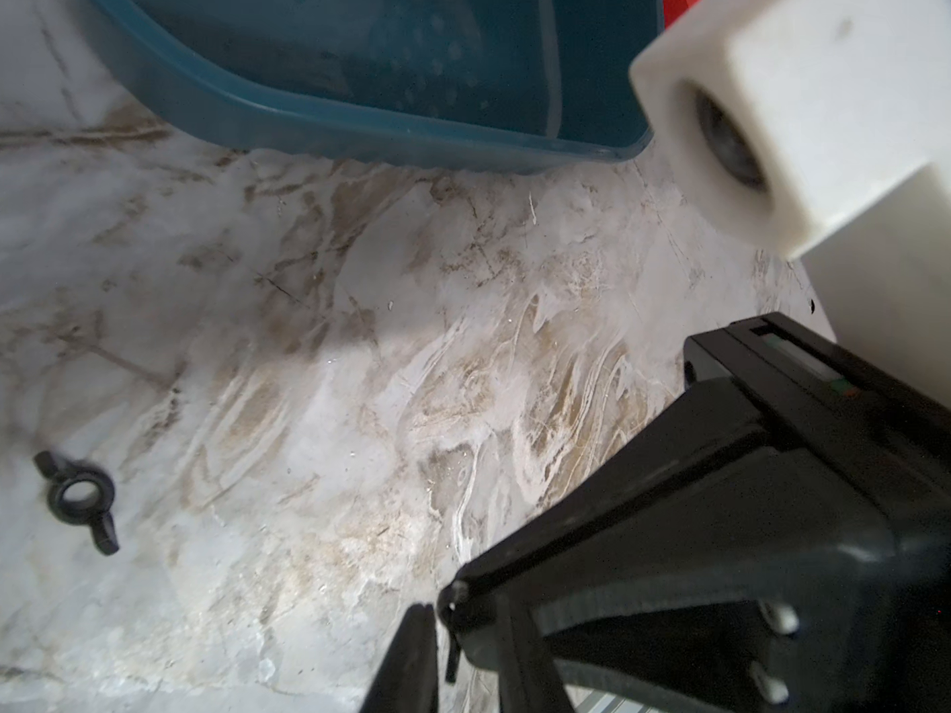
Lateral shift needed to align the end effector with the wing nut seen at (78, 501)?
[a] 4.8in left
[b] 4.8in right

[a] 4.8in left

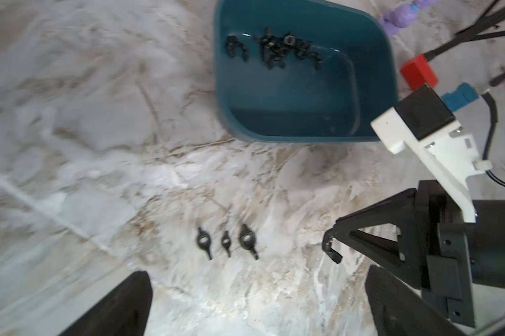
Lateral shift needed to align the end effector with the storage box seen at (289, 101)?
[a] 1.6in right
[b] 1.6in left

[a] 1.6in right

